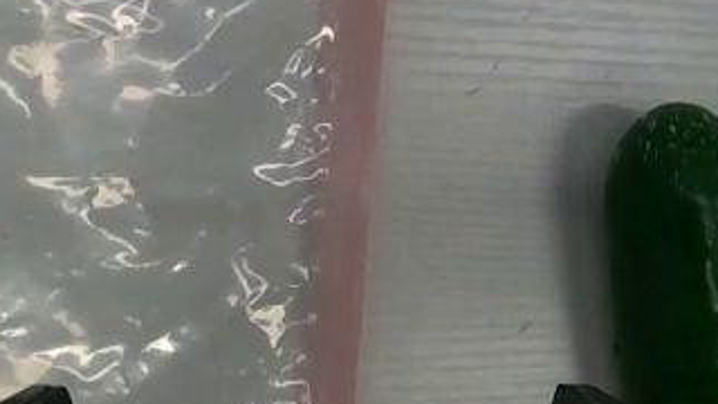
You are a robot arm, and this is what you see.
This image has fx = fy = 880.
### If you number the objects in this photo along a horizontal line so that the zipper @ (335, 319) gets a smaller number than the cucumber @ (703, 297), do you start counting from the right or left?
(a) left
(b) right
a

### Reading the photo left to right like a line of English text, do you come to the cucumber @ (703, 297) before or after the photo's centre?
(a) before
(b) after
b

